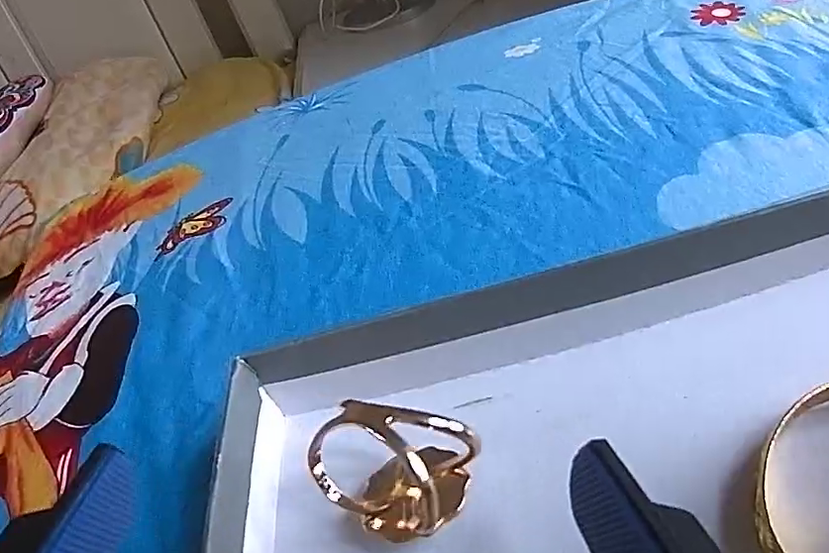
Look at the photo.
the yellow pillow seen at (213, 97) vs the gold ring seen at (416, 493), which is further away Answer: the yellow pillow
